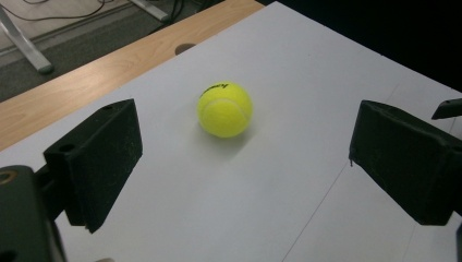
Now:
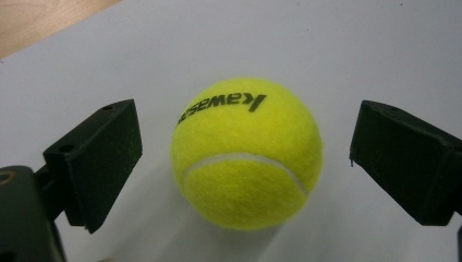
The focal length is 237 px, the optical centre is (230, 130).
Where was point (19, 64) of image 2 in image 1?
[127, 89]
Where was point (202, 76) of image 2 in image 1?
hidden
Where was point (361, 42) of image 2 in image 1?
[286, 74]
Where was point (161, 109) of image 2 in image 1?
[189, 104]
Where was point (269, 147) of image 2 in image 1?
[229, 98]
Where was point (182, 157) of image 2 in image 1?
[202, 106]
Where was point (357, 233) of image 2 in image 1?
[279, 149]
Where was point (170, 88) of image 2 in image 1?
[193, 96]
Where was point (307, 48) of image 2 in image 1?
[258, 78]
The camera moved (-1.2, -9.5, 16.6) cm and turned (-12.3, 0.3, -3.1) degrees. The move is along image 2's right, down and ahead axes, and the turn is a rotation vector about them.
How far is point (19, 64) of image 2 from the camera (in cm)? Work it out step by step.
Same point in image 1: (127, 89)
Lens distortion: small
With the camera's turn undone = (127, 89) rotated by (12.3, -0.3, 3.1) degrees = (123, 27)
Parallax in x = 123 - 19 = 104 px
Pixels from centre = 123 - 230 = -107 px
Depth = (focal length × move right - pixels from centre × move ahead) / parallax = (237 × (-1.2) - (-107) × 16.6) / 104 = (-284.4 - (-1776.2)) / 104 = 1491.8 / 104 = 14.3 cm
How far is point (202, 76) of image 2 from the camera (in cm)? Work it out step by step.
Same point in image 1: hidden, so can't triangulate
Depth by eye ≈ 15.9 cm
